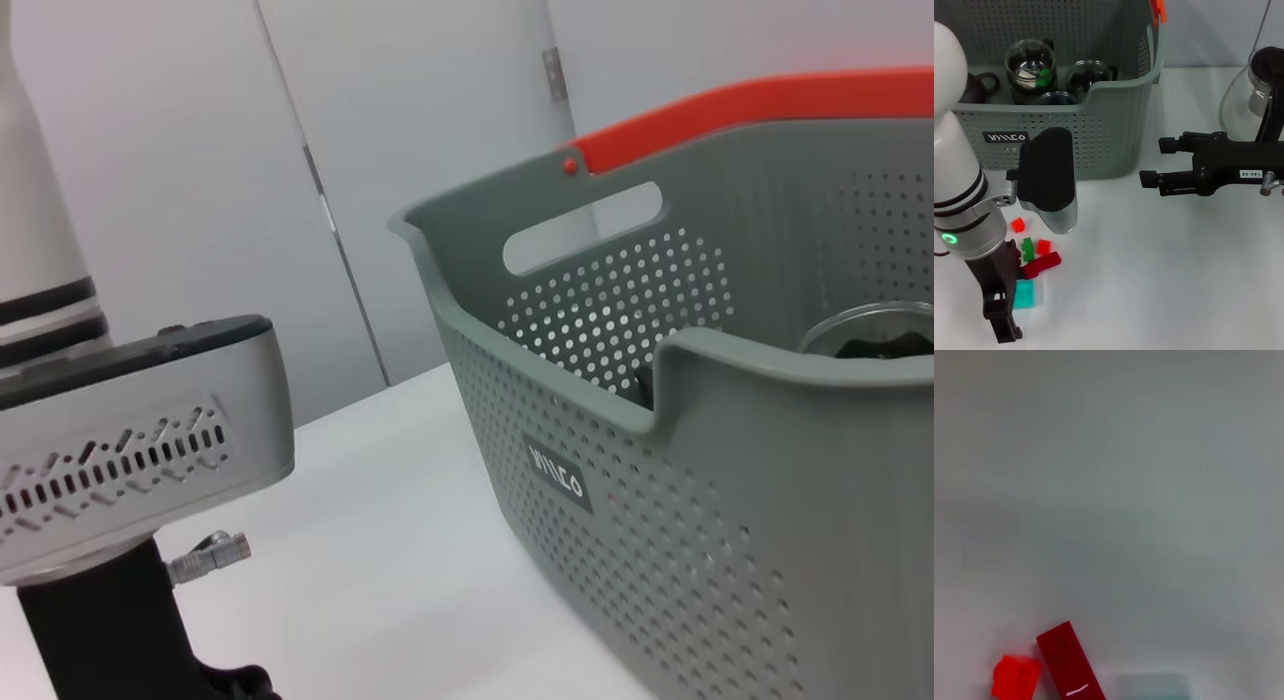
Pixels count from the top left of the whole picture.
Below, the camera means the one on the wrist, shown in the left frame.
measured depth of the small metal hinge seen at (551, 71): 30.6 in
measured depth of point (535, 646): 16.8 in
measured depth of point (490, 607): 18.2 in
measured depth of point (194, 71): 28.7 in
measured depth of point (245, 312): 31.3 in
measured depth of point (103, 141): 28.5 in
